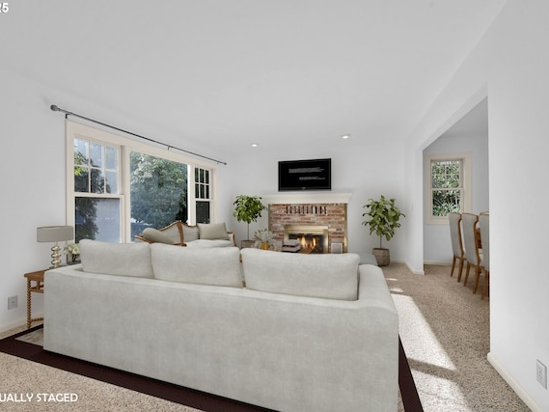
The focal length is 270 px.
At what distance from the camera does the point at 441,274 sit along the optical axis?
4.65m

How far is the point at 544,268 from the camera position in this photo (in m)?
1.49

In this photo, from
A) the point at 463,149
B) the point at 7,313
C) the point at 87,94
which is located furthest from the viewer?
the point at 463,149

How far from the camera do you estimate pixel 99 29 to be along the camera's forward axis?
2.08 m

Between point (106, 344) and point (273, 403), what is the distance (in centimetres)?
129

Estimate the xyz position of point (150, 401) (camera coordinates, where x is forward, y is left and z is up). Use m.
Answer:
(1.66, 0.75, -1.19)

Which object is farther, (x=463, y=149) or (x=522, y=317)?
(x=463, y=149)

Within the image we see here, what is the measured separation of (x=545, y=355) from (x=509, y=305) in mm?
397

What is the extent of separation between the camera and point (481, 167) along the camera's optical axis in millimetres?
5212

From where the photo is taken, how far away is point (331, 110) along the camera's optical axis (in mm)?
3918

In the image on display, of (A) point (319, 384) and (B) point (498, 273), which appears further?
(B) point (498, 273)

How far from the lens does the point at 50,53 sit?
7.90 feet

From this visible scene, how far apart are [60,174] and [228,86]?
2.22 m

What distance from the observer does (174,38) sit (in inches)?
86.2

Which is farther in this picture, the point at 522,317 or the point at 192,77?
the point at 192,77

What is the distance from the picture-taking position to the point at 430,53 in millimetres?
2460

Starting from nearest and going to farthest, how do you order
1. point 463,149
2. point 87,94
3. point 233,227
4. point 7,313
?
1. point 7,313
2. point 87,94
3. point 463,149
4. point 233,227

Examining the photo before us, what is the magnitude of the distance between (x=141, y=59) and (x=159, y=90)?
67 centimetres

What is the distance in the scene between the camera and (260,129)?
15.9 ft

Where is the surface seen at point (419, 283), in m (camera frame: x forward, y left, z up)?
(4.16, -2.19, -1.17)

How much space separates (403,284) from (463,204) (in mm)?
2450

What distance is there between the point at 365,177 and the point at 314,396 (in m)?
5.21

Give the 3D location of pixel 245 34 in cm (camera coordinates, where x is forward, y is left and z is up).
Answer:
(215, 23, 135)
